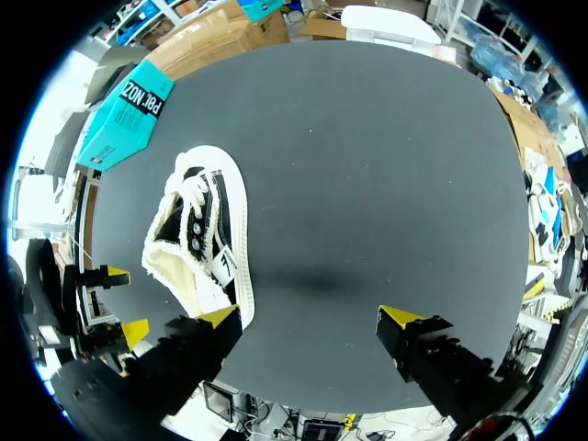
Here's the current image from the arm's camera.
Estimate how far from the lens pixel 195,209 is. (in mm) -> about 171 mm
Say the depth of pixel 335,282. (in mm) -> about 223 mm
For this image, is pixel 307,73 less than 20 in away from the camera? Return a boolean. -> true
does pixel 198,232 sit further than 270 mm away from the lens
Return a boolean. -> false
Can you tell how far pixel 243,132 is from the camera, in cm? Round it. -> about 26 cm
